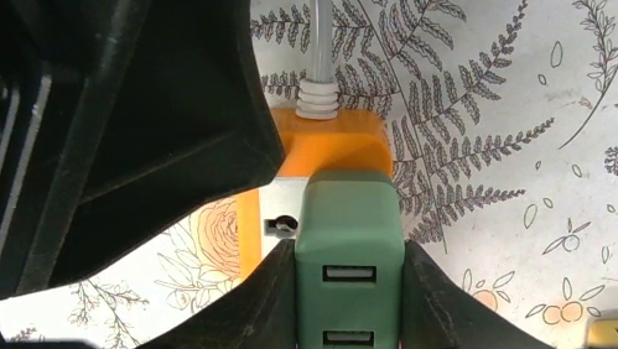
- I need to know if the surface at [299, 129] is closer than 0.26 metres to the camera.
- yes
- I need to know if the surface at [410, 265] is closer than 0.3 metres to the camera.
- yes
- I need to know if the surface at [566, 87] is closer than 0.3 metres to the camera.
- yes
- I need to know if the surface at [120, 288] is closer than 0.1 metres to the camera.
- no
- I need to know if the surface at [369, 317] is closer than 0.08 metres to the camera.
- no
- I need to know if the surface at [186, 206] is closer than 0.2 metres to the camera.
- yes
